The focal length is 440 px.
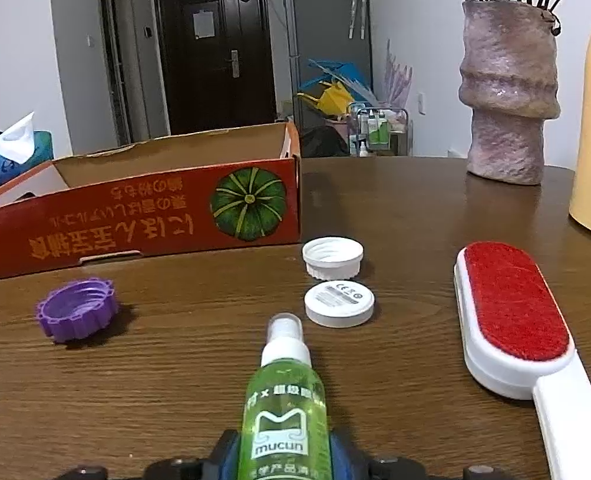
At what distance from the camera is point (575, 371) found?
0.521 feet

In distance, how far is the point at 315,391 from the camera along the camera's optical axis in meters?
0.148

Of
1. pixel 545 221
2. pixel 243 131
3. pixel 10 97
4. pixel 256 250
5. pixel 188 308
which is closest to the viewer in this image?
pixel 188 308

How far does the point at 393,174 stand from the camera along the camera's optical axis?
559mm

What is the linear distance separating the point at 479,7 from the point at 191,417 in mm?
540

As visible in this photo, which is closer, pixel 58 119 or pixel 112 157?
pixel 112 157

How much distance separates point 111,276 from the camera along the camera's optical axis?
328 mm

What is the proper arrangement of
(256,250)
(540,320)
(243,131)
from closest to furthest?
(540,320) < (256,250) < (243,131)

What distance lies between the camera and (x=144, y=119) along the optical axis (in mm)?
3889

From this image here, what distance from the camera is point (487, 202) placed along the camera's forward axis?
450 mm

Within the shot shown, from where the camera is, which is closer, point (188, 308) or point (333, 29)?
point (188, 308)

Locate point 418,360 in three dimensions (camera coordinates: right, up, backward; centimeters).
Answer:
(6.3, -5.9, -21.0)

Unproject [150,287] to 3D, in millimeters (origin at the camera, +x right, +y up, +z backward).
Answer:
(-104, -31, -304)

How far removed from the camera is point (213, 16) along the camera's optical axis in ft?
13.933

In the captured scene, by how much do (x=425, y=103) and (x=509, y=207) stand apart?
4.806 ft

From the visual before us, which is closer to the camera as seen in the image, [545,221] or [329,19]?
[545,221]

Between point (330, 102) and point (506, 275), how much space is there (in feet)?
8.341

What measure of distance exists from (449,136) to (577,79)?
822 millimetres

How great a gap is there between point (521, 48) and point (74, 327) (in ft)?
1.759

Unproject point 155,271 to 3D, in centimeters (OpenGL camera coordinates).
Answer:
(-10.7, -2.2, -32.6)

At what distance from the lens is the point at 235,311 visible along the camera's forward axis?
265mm

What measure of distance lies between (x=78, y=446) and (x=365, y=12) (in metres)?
3.120

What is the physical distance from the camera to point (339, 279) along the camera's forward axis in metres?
0.292
